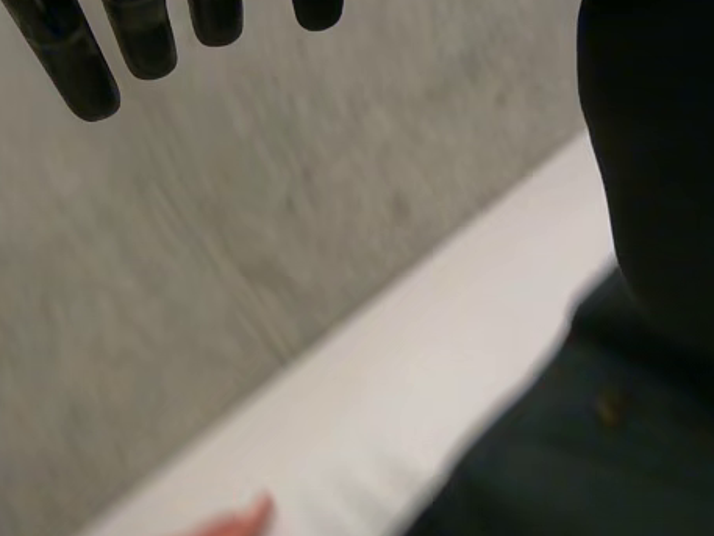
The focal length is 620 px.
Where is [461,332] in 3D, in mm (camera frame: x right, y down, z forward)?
(87, 53, 515)

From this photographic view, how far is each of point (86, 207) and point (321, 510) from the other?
381mm

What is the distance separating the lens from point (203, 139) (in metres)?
0.640

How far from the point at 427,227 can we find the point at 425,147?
9.7 centimetres

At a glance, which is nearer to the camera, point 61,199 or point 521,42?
point 61,199

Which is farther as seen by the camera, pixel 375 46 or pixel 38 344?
pixel 375 46

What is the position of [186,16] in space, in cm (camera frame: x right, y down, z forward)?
(-17.7, -26.2, 62.5)

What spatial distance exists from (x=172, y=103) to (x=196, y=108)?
0.024 m

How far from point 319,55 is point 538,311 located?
1.291 ft

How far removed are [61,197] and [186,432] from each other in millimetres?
272

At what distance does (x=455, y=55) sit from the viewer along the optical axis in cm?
75.9

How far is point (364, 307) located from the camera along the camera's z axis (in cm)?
71.9

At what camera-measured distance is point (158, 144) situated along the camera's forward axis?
0.622 meters

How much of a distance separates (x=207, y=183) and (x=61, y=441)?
0.973 ft

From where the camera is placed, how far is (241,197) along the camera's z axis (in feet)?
2.160

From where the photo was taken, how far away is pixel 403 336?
0.575 m

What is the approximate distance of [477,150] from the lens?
2.548ft

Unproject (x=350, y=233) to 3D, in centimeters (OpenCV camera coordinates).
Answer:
(-0.8, -4.0, 71.1)

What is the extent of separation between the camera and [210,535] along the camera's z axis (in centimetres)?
41.5

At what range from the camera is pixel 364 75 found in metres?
0.711
